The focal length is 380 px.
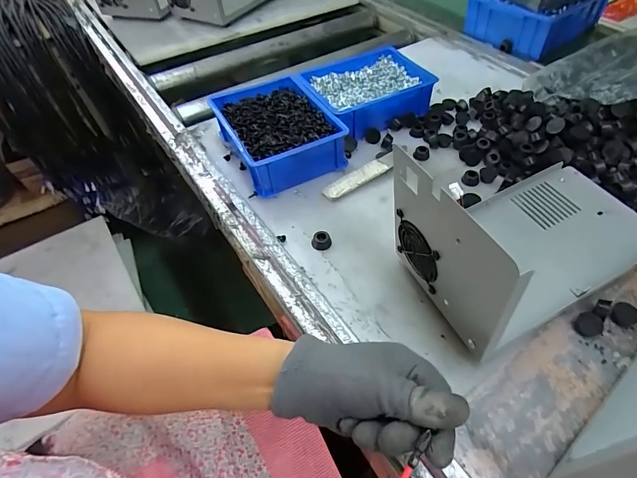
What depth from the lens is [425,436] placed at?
243 millimetres

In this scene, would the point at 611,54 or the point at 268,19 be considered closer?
the point at 611,54

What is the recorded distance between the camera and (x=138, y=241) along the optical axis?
1477 millimetres

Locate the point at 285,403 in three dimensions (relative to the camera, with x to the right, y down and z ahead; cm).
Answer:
(-2.3, 12.3, 28.6)

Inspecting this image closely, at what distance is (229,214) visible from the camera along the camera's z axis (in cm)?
52.4

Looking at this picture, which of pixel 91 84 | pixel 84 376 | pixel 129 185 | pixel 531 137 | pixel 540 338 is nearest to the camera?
pixel 84 376

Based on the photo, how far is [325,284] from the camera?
1.437 feet

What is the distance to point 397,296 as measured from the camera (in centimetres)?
41.4

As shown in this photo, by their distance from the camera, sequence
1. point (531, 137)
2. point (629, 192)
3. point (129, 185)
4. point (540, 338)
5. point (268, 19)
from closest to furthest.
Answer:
point (540, 338)
point (629, 192)
point (531, 137)
point (268, 19)
point (129, 185)

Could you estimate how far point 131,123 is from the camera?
1.201m

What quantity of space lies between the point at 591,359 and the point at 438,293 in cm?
16.3

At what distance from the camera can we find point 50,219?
128.5 centimetres

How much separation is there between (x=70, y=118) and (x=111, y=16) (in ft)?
1.041

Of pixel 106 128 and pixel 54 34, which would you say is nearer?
pixel 54 34

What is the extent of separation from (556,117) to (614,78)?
128 millimetres

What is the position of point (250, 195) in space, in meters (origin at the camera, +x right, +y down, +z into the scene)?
(-0.092, -0.062, 0.539)

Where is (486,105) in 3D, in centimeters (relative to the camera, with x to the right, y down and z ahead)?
(28.3, -22.4, 60.1)

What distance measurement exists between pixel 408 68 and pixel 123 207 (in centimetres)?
109.7

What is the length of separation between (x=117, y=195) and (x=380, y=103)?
1.062 meters

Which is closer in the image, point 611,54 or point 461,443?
point 461,443

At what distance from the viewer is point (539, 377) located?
0.340 meters

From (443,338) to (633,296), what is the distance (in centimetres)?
22.2

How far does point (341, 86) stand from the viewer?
0.641 m
